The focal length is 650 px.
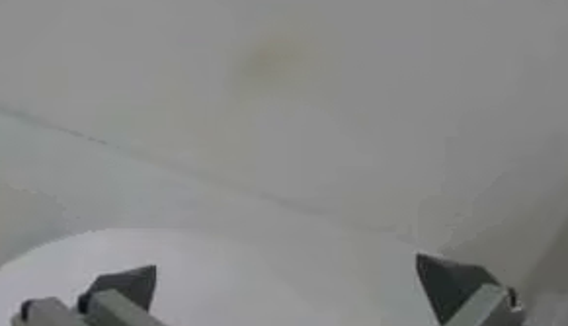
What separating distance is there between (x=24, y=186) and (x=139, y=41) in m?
0.205

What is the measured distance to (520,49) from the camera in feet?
2.231

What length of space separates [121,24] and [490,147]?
0.415 m

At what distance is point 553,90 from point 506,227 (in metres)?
0.160

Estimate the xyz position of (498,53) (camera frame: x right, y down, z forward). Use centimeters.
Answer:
(22.5, -11.5, 68.0)

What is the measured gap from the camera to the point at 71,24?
650 mm

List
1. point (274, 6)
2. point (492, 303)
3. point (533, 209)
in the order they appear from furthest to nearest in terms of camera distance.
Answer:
point (533, 209)
point (274, 6)
point (492, 303)

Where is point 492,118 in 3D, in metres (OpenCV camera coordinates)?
(0.224, -0.049, 0.701)

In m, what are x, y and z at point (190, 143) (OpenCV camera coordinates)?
(-0.101, -0.022, 0.693)

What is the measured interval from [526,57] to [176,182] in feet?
1.270

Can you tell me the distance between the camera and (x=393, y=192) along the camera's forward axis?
721mm

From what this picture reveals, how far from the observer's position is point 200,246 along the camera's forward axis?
1.585 feet

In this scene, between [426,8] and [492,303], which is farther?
[426,8]

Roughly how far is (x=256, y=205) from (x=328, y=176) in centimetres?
9.0

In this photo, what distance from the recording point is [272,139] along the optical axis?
2.285 ft

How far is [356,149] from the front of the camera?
27.73 inches

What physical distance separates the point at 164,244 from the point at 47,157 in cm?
20.6

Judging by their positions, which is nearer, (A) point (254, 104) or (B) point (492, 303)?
(B) point (492, 303)

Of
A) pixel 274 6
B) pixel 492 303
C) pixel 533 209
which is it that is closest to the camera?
pixel 492 303

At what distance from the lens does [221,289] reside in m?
0.461

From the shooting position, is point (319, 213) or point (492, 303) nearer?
point (492, 303)

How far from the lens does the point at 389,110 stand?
69.3cm

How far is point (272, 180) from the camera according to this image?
710mm
